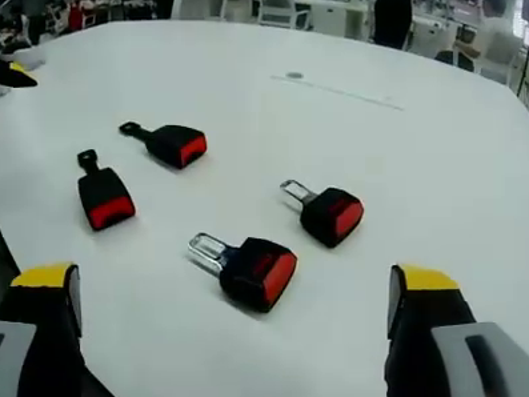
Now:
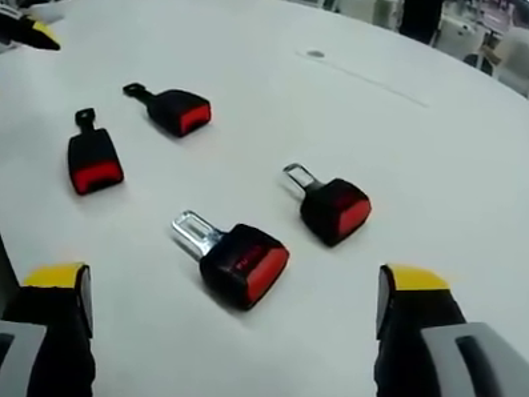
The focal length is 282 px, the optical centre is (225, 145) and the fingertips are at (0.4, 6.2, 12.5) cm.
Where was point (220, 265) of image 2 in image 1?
[237, 276]
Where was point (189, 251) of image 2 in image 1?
[207, 268]
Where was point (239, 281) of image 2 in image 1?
[256, 288]
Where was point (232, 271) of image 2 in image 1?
[249, 280]
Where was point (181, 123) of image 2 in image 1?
[181, 155]
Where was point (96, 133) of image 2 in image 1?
[102, 173]
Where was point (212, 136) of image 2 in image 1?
[209, 165]
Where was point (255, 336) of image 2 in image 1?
[274, 335]
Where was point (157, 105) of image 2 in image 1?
[156, 141]
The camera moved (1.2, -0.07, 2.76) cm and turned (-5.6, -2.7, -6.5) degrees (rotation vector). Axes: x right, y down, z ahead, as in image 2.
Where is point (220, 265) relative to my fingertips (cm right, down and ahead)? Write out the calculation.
Match in image 1: (237, 276)
Lens distortion: too large to triangulate
Depth by eye ≈ 17.4 cm
Right of the camera ≈ -0.3 cm
Down from the camera ≈ 7.9 cm
From the fingertips = (right, down, depth) - fingertips = (-0.3, 7.9, 17.4) - (0.4, 6.2, 12.5) = (-0.7, 1.7, 4.9) cm
Would closing now pinch that exact spot? no
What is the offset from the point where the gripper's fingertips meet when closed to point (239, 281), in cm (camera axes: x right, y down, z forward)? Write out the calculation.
Match in image 1: (256, 288)
Lens distortion: too large to triangulate
Depth by eye ≈ 16.5 cm
Right of the camera ≈ 0.9 cm
Down from the camera ≈ 8.7 cm
From the fingertips = (right, down, depth) - fingertips = (0.9, 8.7, 16.5) - (0.4, 6.2, 12.5) = (0.5, 2.5, 4.0) cm
Would closing now pinch that exact spot? no
